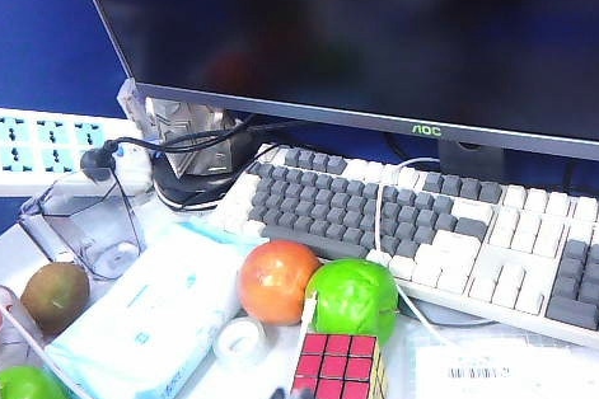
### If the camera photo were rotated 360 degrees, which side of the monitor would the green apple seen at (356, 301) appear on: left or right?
Left

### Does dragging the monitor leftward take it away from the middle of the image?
No

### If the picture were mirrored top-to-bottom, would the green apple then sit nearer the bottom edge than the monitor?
No

